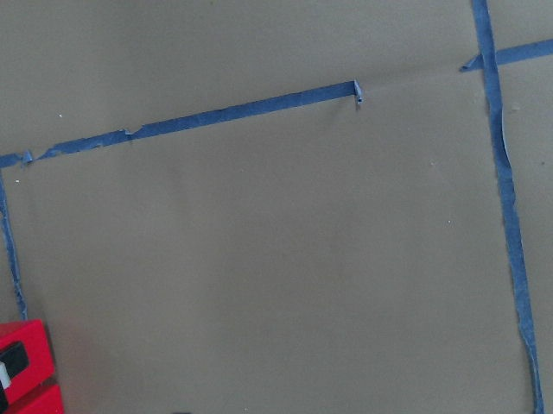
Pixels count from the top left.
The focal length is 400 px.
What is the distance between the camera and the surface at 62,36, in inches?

12.7 in

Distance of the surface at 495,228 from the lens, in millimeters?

281 mm

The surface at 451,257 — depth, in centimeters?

28.6 cm

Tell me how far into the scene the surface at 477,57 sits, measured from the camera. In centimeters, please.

27.5 cm

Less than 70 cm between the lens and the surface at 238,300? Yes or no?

Yes

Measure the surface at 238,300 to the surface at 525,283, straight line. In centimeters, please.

20.8 cm

